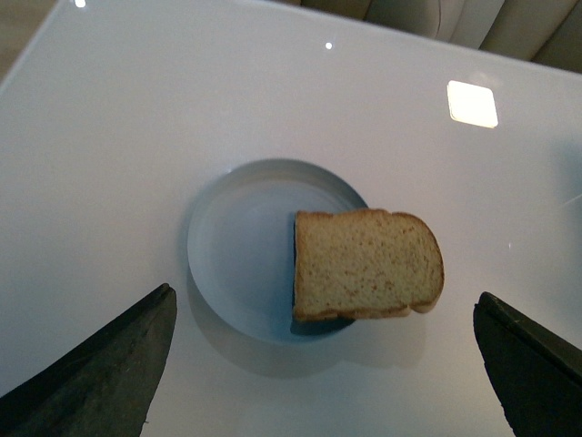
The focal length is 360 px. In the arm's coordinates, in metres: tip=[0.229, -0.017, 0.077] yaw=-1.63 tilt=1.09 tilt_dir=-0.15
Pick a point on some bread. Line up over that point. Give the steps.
Bread: pixel (368, 263)
Where the gripper would land: (244, 398)
Gap right in the picture: about 0.106 m
Gap up in the picture: about 0.116 m
Picture right, in the arm's axes = (cos(yaw), sin(yaw)) = (cos(-1.63), sin(-1.63)) = (-0.059, -0.998)
Picture up, in the arm's axes = (-sin(yaw), cos(yaw)) = (0.998, -0.059)
Move = gap right * picture right + gap up * picture up = 0.106 * (-0.059, -0.998) + 0.116 * (0.998, -0.059) = (0.110, -0.113) m
Target = tip + move = (0.229, -0.017) + (0.110, -0.113) = (0.339, -0.130) m
Length of the move = sqrt(0.110^2 + (-0.113)^2) = 0.158 m
Lined up already (within 0.02 m)? 0.158 >= 0.02, so no
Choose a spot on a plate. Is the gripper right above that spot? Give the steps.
Plate: pixel (241, 241)
Where the gripper would land: (244, 398)
Gap right in the picture: about -0.015 m
Gap up in the picture: about 0.147 m
Picture right, in the arm's axes = (cos(yaw), sin(yaw)) = (cos(-1.63), sin(-1.63)) = (-0.059, -0.998)
Picture up, in the arm's axes = (-sin(yaw), cos(yaw)) = (0.998, -0.059)
Move = gap right * picture right + gap up * picture up = -0.015 * (-0.059, -0.998) + 0.147 * (0.998, -0.059) = (0.148, 0.006) m
Target = tip + move = (0.229, -0.017) + (0.148, 0.006) = (0.377, -0.011) m
Length of the move = sqrt(0.148^2 + 0.006^2) = 0.148 m
Lined up (within 0.02 m)? 0.148 >= 0.02, so no
